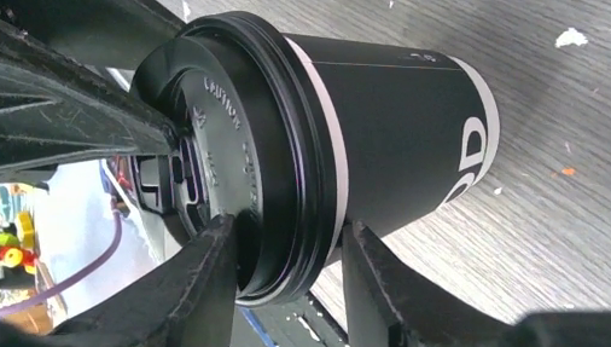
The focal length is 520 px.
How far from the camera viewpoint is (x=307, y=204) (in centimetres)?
13.0

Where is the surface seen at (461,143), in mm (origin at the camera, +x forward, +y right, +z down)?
(176, 53, -10)

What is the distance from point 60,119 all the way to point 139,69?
0.029 meters

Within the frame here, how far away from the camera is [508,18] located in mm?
193

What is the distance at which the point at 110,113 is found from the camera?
15.4cm

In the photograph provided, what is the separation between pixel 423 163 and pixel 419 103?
0.019 metres

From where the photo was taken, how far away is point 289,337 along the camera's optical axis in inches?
13.49

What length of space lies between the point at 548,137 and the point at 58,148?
17.1 centimetres

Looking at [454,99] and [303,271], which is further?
[454,99]

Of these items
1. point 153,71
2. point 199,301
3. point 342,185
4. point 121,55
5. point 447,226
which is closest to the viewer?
point 199,301

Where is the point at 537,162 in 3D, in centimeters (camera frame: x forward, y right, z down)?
(19.3, 8.6, -0.4)

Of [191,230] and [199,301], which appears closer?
[199,301]

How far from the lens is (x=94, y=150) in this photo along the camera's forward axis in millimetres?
169

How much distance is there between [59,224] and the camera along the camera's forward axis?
2.527ft

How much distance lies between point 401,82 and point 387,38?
8.3cm

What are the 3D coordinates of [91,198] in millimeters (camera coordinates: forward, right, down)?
(628, -259, 31)

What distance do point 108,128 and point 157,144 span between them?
0.016m

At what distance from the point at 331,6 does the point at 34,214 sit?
82.9 centimetres

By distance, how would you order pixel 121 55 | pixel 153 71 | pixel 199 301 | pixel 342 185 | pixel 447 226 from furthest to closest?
pixel 447 226 > pixel 121 55 > pixel 153 71 > pixel 342 185 > pixel 199 301

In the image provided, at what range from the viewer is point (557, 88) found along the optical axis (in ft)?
0.603

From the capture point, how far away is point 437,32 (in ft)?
0.714

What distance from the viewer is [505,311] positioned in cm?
21.5

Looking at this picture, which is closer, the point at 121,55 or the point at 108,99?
the point at 108,99
